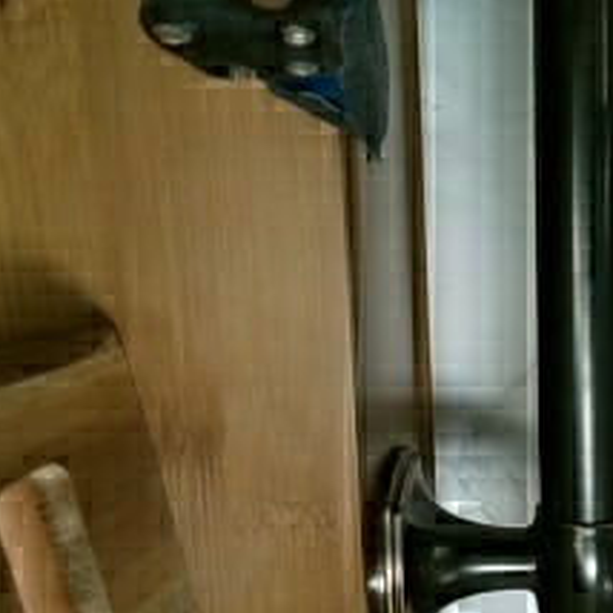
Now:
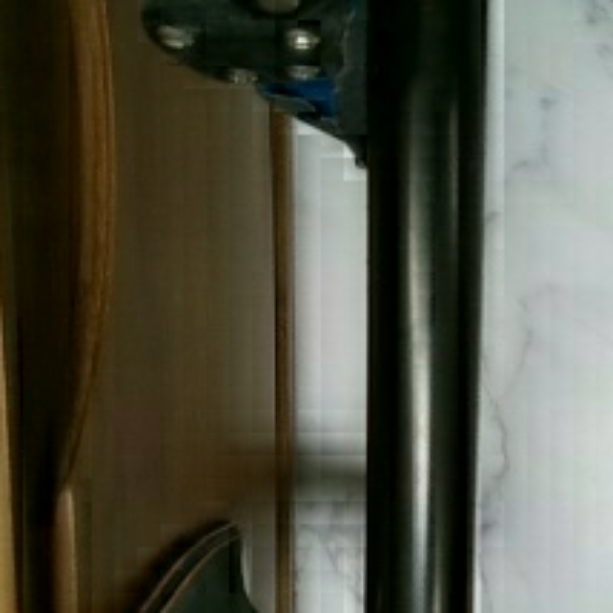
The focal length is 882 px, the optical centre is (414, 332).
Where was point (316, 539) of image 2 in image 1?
[450, 470]
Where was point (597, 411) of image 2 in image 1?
out of view
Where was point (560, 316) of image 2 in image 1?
out of view
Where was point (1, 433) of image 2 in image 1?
[346, 360]
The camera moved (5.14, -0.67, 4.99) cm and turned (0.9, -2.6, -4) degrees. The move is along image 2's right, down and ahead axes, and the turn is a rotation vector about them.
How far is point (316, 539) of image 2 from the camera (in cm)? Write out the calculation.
Same point in image 1: (450, 470)
Lens distortion: small
Corrected for the turn = (450, 470) rotated by (-0.9, 2.6, 4) degrees = (480, 488)
Parallax in x = 480 - 316 = 164 px
Pixels from centre = 480 - 414 = 66 px
Depth = (focal length × move right - pixels from centre × move ahead) / parallax = (882 × 5.14 - 66 × 4.99) / 164 = (4533.48 - 329.34) / 164 = 4204.14 / 164 = 25.6 cm
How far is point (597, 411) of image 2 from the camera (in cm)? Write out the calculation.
Same point in image 1: out of view, so can't triangulate
Estimated depth ≈ 23.4 cm
